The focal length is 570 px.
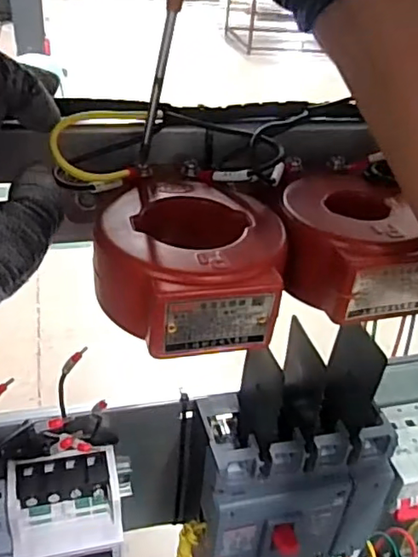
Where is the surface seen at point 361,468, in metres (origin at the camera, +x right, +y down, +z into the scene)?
(0.115, 0.144, 0.426)

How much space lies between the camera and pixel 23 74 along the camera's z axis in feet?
0.832

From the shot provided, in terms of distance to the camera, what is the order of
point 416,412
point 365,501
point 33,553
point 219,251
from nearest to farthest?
point 219,251 < point 33,553 < point 365,501 < point 416,412

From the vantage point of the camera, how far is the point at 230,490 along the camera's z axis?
15.62 inches

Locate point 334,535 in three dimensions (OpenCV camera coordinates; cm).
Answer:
(10.3, 21.0, 45.9)

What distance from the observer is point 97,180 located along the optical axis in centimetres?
27.8

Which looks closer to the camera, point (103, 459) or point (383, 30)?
point (383, 30)

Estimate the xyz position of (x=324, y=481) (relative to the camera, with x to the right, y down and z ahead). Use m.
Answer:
(0.086, 0.151, 0.420)

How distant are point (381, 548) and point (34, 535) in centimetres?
45.0

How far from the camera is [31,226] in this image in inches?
9.26

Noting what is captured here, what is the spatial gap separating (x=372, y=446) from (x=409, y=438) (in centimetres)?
6.6

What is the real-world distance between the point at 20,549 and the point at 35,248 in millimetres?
254

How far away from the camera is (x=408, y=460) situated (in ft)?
1.526

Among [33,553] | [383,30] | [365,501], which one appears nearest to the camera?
[383,30]

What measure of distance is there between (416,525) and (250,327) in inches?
22.98

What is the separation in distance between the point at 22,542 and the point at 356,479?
24.5cm

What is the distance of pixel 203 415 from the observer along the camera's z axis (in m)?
0.423

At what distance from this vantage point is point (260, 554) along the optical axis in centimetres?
43.3

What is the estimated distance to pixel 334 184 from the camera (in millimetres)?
314

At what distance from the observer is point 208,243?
25.8 cm

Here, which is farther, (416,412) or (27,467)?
(416,412)

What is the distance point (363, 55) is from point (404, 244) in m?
0.085
